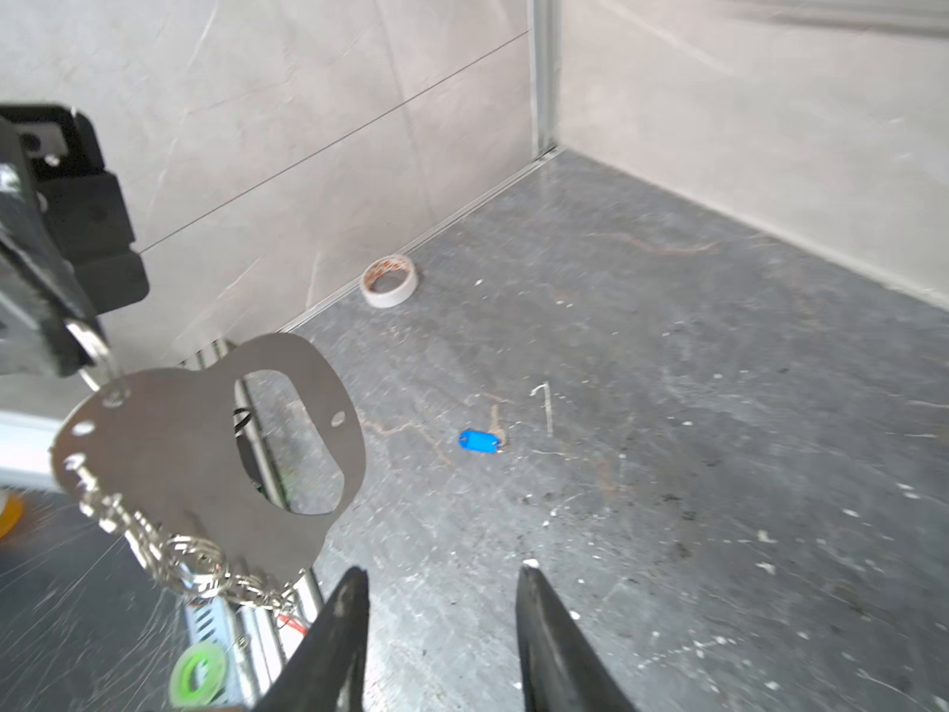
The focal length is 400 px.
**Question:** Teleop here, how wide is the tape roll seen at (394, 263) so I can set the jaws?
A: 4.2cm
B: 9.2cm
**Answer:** B: 9.2cm

